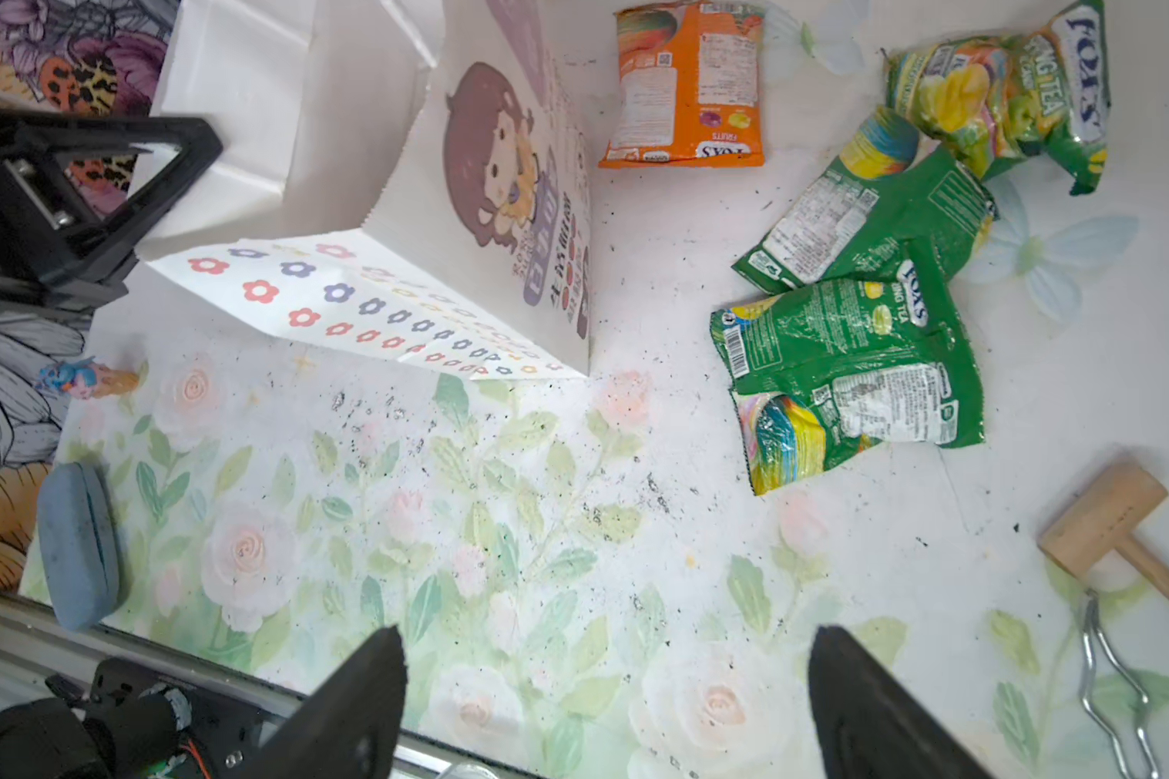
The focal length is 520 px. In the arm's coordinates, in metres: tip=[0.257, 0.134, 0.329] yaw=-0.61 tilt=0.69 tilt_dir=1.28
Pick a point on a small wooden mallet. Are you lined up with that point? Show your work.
Small wooden mallet: at (1091, 530)
Spot straight below the gripper: (708, 508)
Gap right in the image ≈ 0.233 m
Gap up in the image ≈ -0.008 m
Image right, in the arm's axes = (cos(yaw), sin(yaw)) = (cos(-0.61), sin(-0.61)) = (0.820, -0.573)
Image up, in the arm's axes = (-sin(yaw), cos(yaw)) = (0.573, 0.820)
Move = gap right · image right + gap up · image up = 0.233 · (0.820, -0.573) + (-0.008) · (0.573, 0.820) = (0.186, -0.140) m
Target = tip + move = (0.257, 0.134) + (0.186, -0.140) = (0.443, -0.006) m
Length of the move = √(0.186² + (-0.140)²) = 0.233 m
Lined up (within 0.02 m)? 0.233 ≥ 0.02, so no
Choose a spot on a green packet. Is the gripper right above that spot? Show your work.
Green packet: at (849, 360)
Spot straight below the gripper: (708, 508)
Gap right in the image ≈ 0.102 m
Gap up in the image ≈ 0.097 m
Image right, in the arm's axes = (cos(yaw), sin(yaw)) = (cos(-0.61), sin(-0.61)) = (0.820, -0.573)
Image up, in the arm's axes = (-sin(yaw), cos(yaw)) = (0.573, 0.820)
Move = gap right · image right + gap up · image up = 0.102 · (0.820, -0.573) + 0.097 · (0.573, 0.820) = (0.139, 0.021) m
Target = tip + move = (0.257, 0.134) + (0.139, 0.021) = (0.396, 0.155) m
Length of the move = √(0.139² + 0.021²) = 0.141 m
Lined up (within 0.02 m)? 0.141 ≥ 0.02, so no
